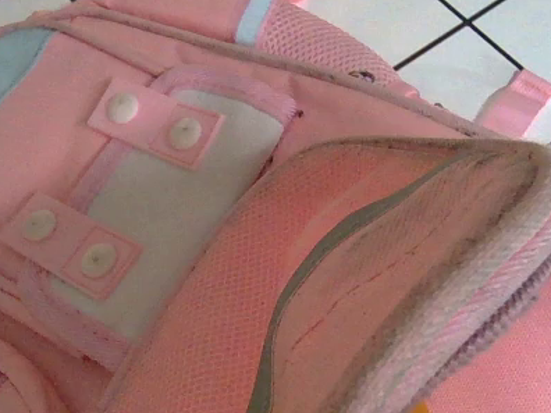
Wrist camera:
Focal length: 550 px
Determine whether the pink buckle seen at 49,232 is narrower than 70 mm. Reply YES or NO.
YES
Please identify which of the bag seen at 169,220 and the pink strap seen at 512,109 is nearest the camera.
bag
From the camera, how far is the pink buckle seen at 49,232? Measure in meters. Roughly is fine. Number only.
0.25
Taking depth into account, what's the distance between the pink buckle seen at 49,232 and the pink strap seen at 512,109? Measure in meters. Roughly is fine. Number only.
0.28
